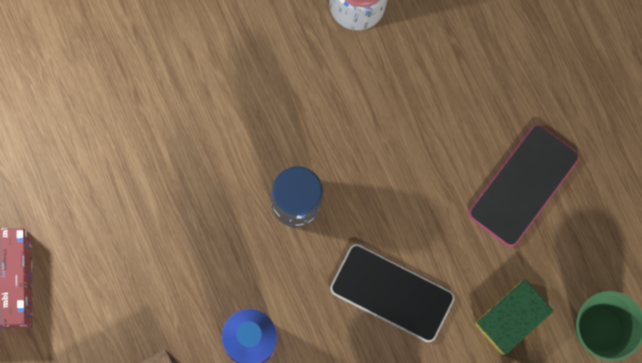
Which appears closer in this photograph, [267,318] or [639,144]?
[267,318]

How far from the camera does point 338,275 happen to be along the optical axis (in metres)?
2.10

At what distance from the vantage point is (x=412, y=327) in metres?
2.10

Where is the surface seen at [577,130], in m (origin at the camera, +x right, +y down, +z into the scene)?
(0.341, -0.068, 2.150)

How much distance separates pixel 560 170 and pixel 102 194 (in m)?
0.60

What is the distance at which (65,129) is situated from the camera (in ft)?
6.98

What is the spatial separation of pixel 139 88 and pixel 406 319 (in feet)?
1.53

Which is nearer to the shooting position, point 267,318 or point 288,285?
point 267,318

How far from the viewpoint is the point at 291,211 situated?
6.571 ft

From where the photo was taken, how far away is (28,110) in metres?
2.13

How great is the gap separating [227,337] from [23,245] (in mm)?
290

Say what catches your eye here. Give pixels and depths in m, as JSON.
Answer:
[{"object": "jar", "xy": [297, 197], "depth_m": 2.006}, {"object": "bottle", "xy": [249, 336], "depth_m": 1.928}]

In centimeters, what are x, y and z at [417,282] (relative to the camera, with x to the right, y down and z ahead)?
(12.6, 13.2, 210.4)

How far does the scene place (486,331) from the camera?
2079mm

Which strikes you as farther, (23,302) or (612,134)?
(612,134)

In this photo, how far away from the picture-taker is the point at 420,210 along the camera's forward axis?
2127 millimetres

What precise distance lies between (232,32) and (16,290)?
0.45m

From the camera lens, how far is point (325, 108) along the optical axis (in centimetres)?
214.3
